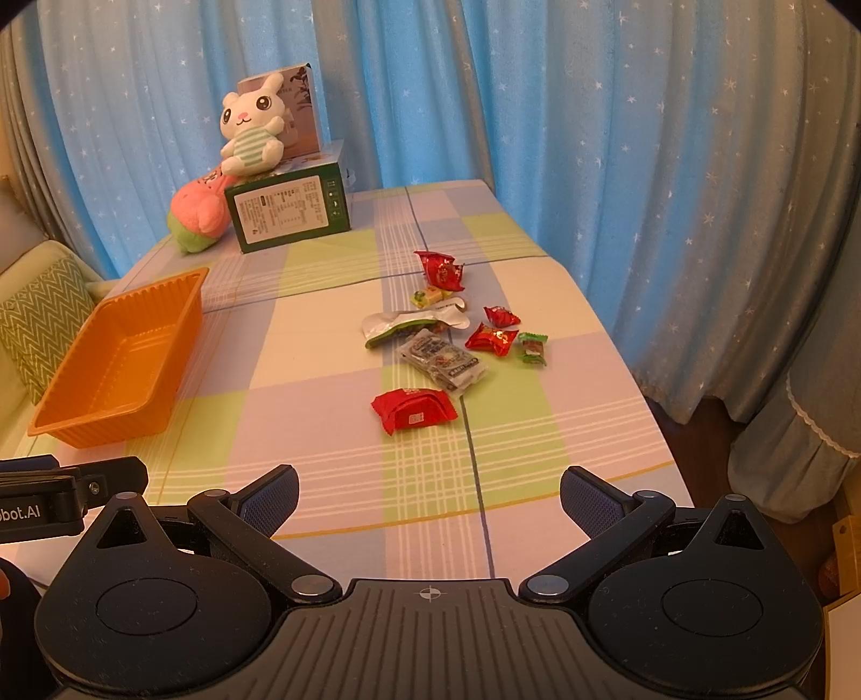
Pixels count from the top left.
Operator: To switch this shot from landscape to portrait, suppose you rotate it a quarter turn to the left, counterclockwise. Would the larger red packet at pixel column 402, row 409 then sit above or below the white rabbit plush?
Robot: above
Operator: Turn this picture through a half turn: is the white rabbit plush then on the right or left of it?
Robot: right
